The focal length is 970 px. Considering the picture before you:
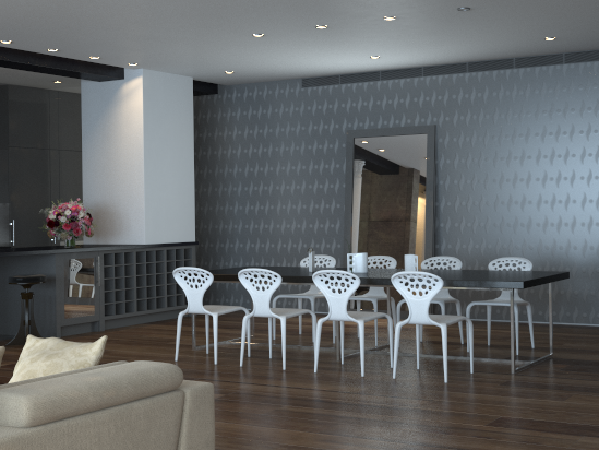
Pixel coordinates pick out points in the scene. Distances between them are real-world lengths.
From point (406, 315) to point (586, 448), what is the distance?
6237 mm

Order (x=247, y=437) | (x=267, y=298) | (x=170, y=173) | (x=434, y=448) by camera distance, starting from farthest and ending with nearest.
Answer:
1. (x=170, y=173)
2. (x=267, y=298)
3. (x=247, y=437)
4. (x=434, y=448)

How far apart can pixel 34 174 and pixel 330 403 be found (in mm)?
7663

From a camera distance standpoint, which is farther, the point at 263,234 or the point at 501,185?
the point at 263,234

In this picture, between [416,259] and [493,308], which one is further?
[493,308]

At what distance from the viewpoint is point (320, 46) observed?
9976 mm

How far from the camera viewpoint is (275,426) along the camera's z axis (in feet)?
19.3

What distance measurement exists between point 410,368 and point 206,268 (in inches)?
229

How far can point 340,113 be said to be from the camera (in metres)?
12.1

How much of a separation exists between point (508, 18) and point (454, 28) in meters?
0.65

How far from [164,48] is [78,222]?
2.20 m

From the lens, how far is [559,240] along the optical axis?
10.6m

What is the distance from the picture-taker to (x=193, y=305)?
845 centimetres

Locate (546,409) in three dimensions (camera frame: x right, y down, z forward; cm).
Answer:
(158, 118, 617)

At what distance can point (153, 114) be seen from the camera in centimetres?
1155

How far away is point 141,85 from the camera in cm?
1141

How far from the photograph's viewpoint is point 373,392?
22.6 feet

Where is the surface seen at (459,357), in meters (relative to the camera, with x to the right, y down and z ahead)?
(1.38, 1.14, 8.28)

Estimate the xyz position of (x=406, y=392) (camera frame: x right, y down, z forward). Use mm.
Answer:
(758, 1185, 6845)

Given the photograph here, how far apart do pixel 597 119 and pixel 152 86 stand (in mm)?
5138

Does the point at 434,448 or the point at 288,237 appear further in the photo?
the point at 288,237

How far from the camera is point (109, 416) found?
354 cm

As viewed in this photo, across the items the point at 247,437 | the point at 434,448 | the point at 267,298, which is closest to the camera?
the point at 434,448
